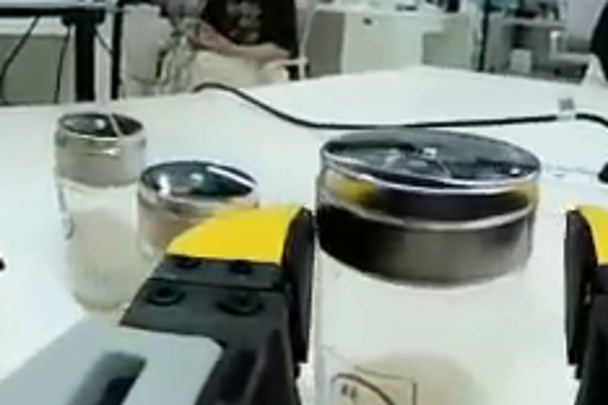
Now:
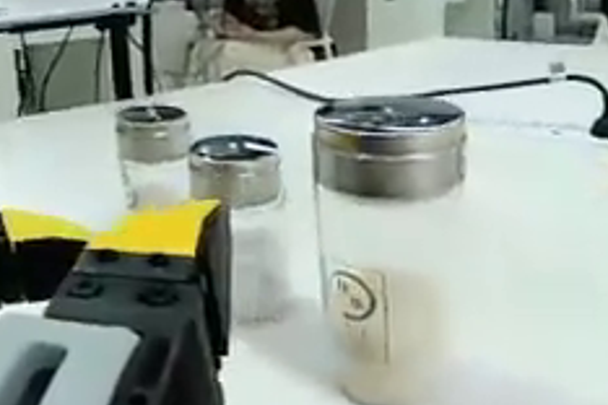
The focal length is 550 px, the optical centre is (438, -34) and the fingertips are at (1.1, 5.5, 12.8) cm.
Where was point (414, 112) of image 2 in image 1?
[465, 158]
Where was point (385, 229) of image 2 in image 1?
[418, 313]
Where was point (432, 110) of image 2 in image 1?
[489, 155]
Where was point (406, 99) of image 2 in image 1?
[426, 134]
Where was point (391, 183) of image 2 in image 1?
[434, 258]
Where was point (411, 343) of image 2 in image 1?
out of view
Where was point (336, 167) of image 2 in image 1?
[352, 228]
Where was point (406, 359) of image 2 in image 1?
out of view
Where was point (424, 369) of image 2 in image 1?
out of view
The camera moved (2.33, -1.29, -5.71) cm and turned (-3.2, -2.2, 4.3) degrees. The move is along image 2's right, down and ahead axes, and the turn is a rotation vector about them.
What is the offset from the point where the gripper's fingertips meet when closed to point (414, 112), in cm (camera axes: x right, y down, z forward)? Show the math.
Match in image 1: (465, 158)
Lens distortion: small
With the camera's turn undone = (465, 158) rotated by (3.2, 2.2, -4.3) degrees = (499, 121)
Disparity in x = 499 - 414 = 85 px
Pixels from centre = 499 - 438 = 61 px
Depth = (focal length * move right - pixels from centre * move ahead) / disparity = (550 * 2.33 - 61 * (-5.71)) / 85 = (1281.5 - (-348.31)) / 85 = 1629.81 / 85 = 19.2 cm
Right of the camera = (x - centre x) * depth / focal length = (414 - 438) * 19.2 / 550 = -0.8 cm
Down from the camera = (y - centre y) * depth / focal length = (112 - (-34)) * 19.2 / 550 = 5.1 cm
Offset = (right, down, depth) - fingertips = (-0.8, 5.1, 19.2) - (1.1, 5.5, 12.8) = (-1.9, -0.4, 6.4) cm
Would the fingertips close on that exact spot? no
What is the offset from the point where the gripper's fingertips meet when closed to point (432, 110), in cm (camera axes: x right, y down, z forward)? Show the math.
Match in image 1: (489, 155)
Lens distortion: small
With the camera's turn undone = (489, 155) rotated by (3.2, 2.2, -4.3) degrees = (522, 117)
Disparity in x = 522 - 432 = 90 px
Pixels from centre = 522 - 438 = 84 px
Depth = (focal length * move right - pixels from centre * move ahead) / disparity = (550 * 2.33 - 84 * (-5.71)) / 90 = (1281.5 - (-479.64)) / 90 = 1761.14 / 90 = 19.6 cm
Right of the camera ≈ -0.2 cm
Down from the camera ≈ 5.3 cm
Offset = (right, down, depth) - fingertips = (-0.2, 5.3, 19.6) - (1.1, 5.5, 12.8) = (-1.3, -0.2, 6.8) cm
Would the fingertips close on that exact spot? no
